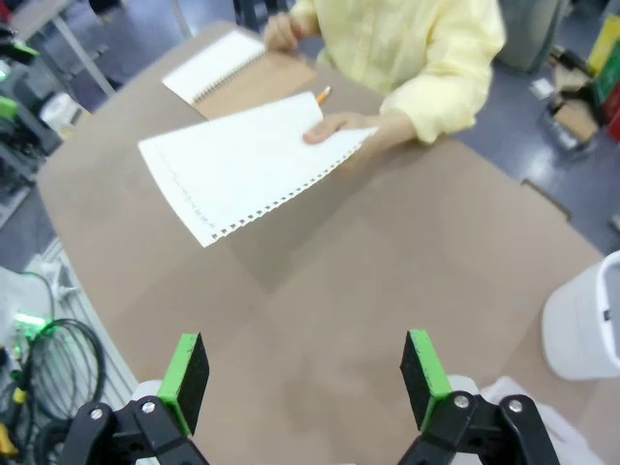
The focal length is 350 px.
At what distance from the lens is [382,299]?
1.414ft

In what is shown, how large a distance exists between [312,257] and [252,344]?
139mm

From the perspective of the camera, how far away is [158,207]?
1.762 ft

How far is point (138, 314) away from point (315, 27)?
2.213ft

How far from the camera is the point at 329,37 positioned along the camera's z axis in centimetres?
67.2

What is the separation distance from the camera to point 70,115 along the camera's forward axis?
147.1 cm

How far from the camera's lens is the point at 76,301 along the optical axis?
667 millimetres

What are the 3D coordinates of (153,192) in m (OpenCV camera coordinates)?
(-0.265, -0.083, 0.551)

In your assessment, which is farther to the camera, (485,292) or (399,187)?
(399,187)

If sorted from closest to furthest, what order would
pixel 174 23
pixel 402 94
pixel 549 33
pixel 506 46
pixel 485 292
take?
pixel 485 292, pixel 402 94, pixel 549 33, pixel 506 46, pixel 174 23

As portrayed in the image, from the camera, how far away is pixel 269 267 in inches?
18.47

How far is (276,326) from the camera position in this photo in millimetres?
436

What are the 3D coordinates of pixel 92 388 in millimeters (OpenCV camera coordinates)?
(-440, 297, 571)

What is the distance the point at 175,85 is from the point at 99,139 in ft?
0.661

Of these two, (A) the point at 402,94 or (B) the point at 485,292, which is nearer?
(B) the point at 485,292

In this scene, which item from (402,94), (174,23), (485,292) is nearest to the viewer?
(485,292)

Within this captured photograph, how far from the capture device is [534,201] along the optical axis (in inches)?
17.78

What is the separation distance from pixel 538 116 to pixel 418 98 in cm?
167.1

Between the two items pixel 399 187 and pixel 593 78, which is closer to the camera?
pixel 399 187

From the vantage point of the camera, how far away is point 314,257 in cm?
46.6

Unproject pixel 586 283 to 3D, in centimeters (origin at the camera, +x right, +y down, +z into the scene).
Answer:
(29.4, 4.4, 29.0)

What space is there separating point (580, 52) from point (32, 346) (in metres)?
3.373

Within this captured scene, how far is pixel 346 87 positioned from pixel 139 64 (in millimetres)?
2368
